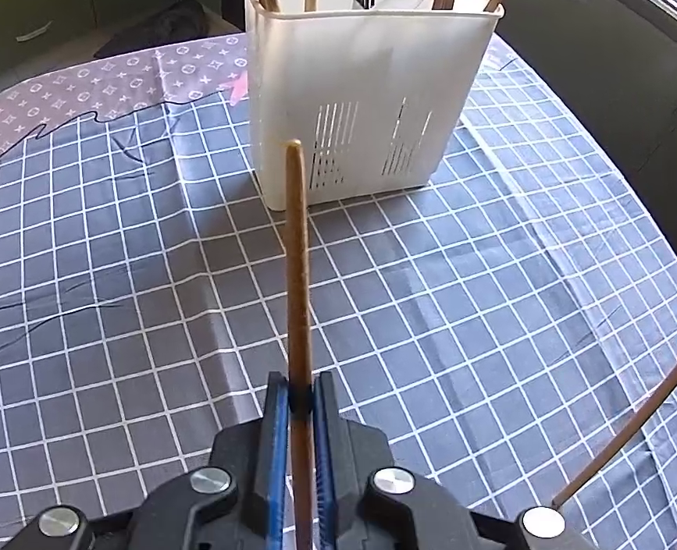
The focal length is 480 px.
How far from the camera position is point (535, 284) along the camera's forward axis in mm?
335

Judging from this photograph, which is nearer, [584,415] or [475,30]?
[475,30]

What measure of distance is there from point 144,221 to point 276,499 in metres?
0.283

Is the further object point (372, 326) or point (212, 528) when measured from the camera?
point (372, 326)

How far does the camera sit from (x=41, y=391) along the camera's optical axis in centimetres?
24.5

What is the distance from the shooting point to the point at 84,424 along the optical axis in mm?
241

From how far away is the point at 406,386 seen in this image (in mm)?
282

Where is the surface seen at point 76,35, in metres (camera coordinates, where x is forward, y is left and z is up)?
(1.451, 0.967, 0.911)

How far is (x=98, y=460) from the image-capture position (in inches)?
9.09

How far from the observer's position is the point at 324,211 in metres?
0.342

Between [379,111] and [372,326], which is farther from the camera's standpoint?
[372,326]

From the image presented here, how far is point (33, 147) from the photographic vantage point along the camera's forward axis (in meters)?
0.345

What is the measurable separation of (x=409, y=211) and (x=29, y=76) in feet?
5.751

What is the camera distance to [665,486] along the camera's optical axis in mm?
261

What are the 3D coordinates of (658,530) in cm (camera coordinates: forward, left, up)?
(24.4, -22.8, -17.6)

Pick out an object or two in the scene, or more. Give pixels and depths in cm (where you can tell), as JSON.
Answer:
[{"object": "brown chopstick", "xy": [298, 260]}, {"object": "white slotted utensil holder", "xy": [357, 104], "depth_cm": 26.7}, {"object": "table", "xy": [115, 244], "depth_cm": 30.6}]

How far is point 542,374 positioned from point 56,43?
186.4cm

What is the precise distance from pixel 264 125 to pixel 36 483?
24.9cm
